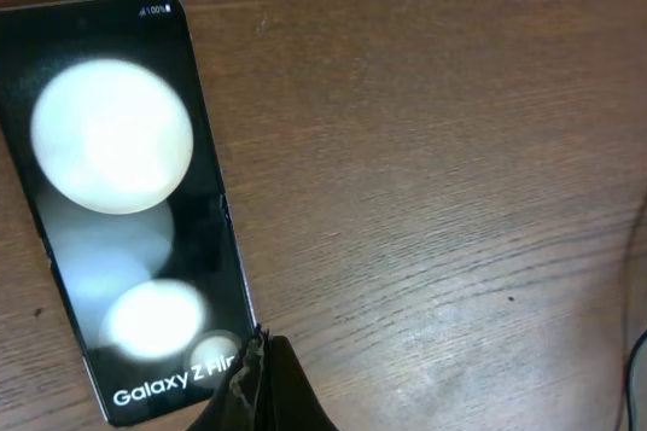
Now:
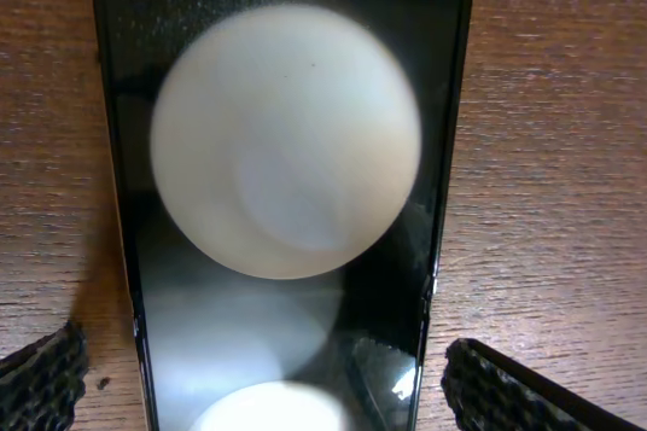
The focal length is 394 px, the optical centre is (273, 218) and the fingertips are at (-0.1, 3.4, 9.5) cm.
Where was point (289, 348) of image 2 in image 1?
[149, 256]
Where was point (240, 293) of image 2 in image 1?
[110, 227]
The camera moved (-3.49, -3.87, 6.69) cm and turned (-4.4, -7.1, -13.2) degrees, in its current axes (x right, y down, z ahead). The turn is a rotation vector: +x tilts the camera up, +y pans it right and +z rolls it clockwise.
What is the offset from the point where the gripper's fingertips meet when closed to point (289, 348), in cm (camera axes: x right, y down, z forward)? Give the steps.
Match in image 1: (149, 256)
Lens distortion: small
Without the rotation = (149, 256) rotated by (4.4, 7.1, 13.2) degrees = (199, 202)
Shift in y = 202 - 348 = -146 px
Pixels from centre = 202 - 218 = -16 px
Depth = (focal length * move down - pixels from centre * move ahead) / shift = (394 * (-3.87) - (-16) * 6.69) / (-146) = (-1524.78 - (-107.04)) / (-146) = -1417.74 / (-146) = 9.7 cm
Right of the camera = (x - centre x) * depth / focal length = (289 - 273) * 9.7 / 394 = 0.4 cm
Down from the camera = (y - centre y) * depth / focal length = (348 - 218) * 9.7 / 394 = 3.2 cm
From the fingertips = (right, down, depth) - fingertips = (0.4, 3.2, 9.7) - (-0.1, 3.4, 9.5) = (0.5, -0.2, 0.2) cm
Between the fingers? yes
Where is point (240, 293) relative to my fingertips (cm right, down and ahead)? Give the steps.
Match in image 1: (110, 227)
Lens distortion: small
Without the rotation = (110, 227) rotated by (4.4, 7.1, 13.2) degrees = (169, 167)
Shift in y = 167 - 293 = -126 px
Pixels from centre = 167 - 218 = -51 px
Depth = (focal length * move down - pixels from centre * move ahead) / shift = (394 * (-3.87) - (-51) * 6.69) / (-126) = (-1524.78 - (-341.19)) / (-126) = -1183.59 / (-126) = 9.4 cm
Right of the camera = (x - centre x) * depth / focal length = (240 - 273) * 9.4 / 394 = -0.8 cm
Down from the camera = (y - centre y) * depth / focal length = (293 - 218) * 9.4 / 394 = 1.8 cm
From the fingertips = (right, down, depth) - fingertips = (-0.8, 1.8, 9.4) - (-0.1, 3.4, 9.5) = (-0.7, -1.6, -0.1) cm
Between the fingers? maybe
